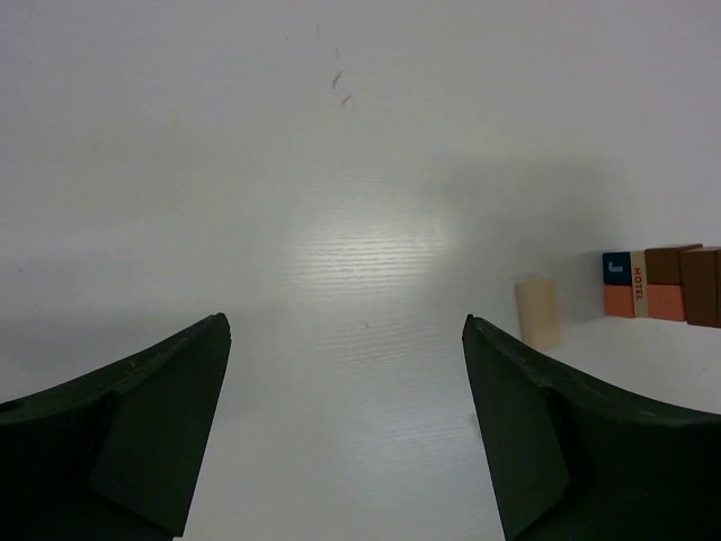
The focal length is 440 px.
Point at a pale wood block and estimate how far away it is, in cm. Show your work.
Position in the image: (536, 293)
Endpoints: (520, 315), (558, 312)
Apparent size = sqrt((558 - 520)^2 + (315 - 312)^2) = 38 px
Physical size: about 3.5 cm
Depth = focal length * physical size / apparent size = 440 * 3.5 / 38 = 40.5 cm
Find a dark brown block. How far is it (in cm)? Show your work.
Position in the image: (661, 259)
Endpoints: (672, 245), (675, 284)
Apparent size = sqrt((675 - 672)^2 + (284 - 245)^2) = 39 px
Physical size: about 3.1 cm
Depth = focal length * physical size / apparent size = 440 * 3.1 / 39 = 35.0 cm
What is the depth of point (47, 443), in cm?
6.5
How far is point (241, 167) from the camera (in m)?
0.325
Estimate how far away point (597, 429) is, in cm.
6.5
